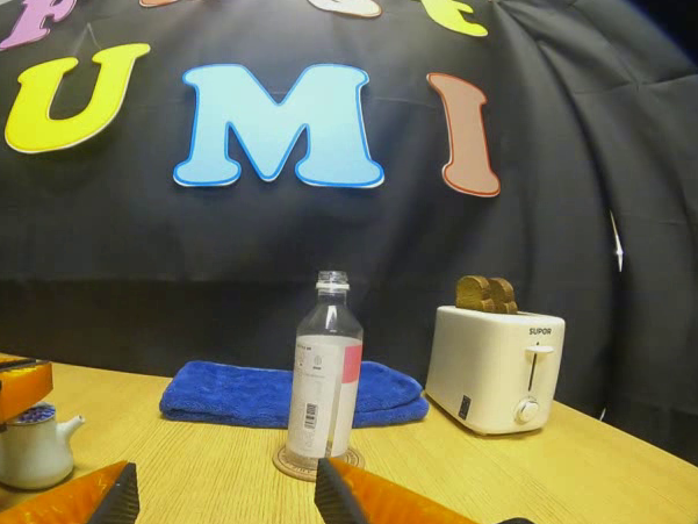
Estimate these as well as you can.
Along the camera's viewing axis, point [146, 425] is 33.1 cm out.
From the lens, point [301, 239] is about 60.9 cm away.
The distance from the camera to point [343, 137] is 65.1 cm.
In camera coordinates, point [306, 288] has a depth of 60.3 cm.
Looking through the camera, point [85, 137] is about 51.6 cm away.
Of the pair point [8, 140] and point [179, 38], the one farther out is point [179, 38].
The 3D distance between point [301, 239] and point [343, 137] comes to 23.6 cm.
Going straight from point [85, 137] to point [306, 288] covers 51.6 cm.
